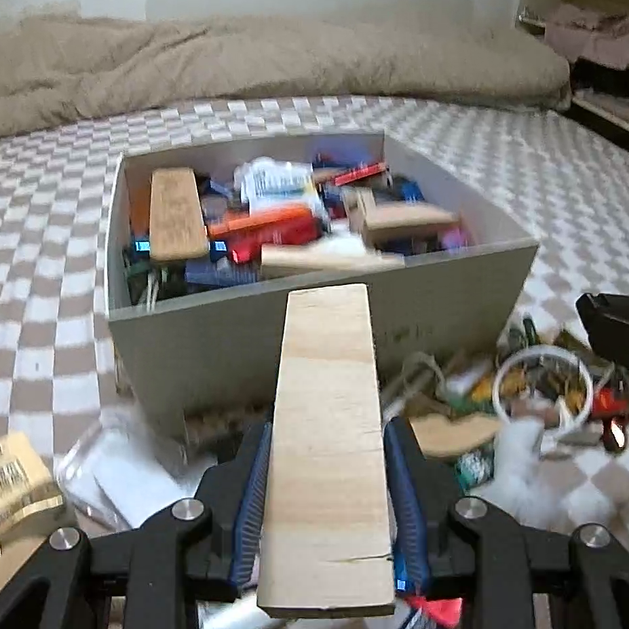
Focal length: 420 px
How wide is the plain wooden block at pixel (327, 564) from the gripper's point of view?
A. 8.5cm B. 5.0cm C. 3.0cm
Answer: C.
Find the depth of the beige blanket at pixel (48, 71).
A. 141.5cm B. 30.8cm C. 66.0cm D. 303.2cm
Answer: C.
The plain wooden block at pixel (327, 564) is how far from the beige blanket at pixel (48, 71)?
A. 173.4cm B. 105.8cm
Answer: B.
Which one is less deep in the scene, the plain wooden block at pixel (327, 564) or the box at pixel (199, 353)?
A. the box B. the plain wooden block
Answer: B.
